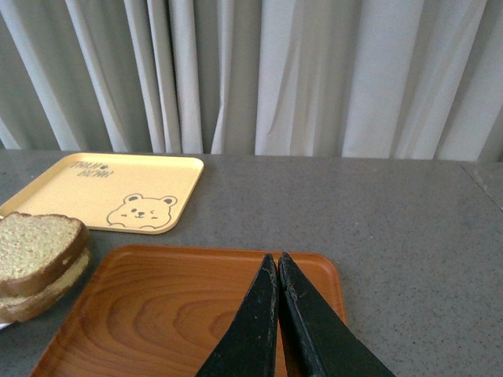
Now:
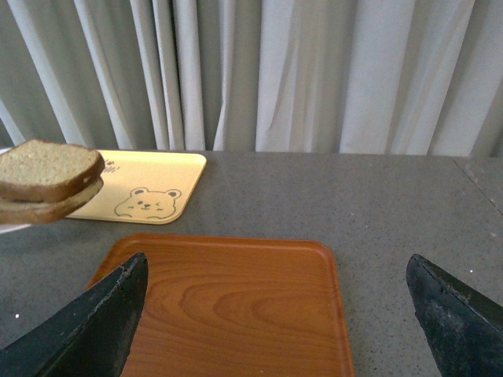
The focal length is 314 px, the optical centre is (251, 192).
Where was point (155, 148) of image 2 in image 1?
[150, 151]
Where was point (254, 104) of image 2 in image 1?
[253, 107]
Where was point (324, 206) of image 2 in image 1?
[326, 215]
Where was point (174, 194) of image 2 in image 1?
[170, 201]
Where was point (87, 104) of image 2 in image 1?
[80, 106]
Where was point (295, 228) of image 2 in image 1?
[296, 239]
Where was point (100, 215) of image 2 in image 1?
[92, 224]
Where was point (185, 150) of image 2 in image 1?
[181, 153]
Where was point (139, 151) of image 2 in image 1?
[133, 155]
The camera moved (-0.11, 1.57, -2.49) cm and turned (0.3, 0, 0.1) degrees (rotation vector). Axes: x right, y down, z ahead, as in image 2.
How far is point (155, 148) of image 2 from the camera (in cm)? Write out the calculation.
Same point in image 1: (150, 151)
Lens distortion: small
Corrected for the turn = (150, 151) rotated by (-0.3, 0, -0.1) degrees = (150, 153)
Disparity in x = 150 - 155 = -5 px, too small to triangulate
Estimated depth ≈ 74.1 cm
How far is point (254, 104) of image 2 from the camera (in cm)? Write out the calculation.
Same point in image 1: (253, 107)
Lens distortion: small
Corrected for the turn = (253, 107) rotated by (-0.3, 0, -0.1) degrees = (253, 109)
Disparity in y = 109 - 104 = 5 px, too small to triangulate
Estimated depth ≈ 65.3 cm
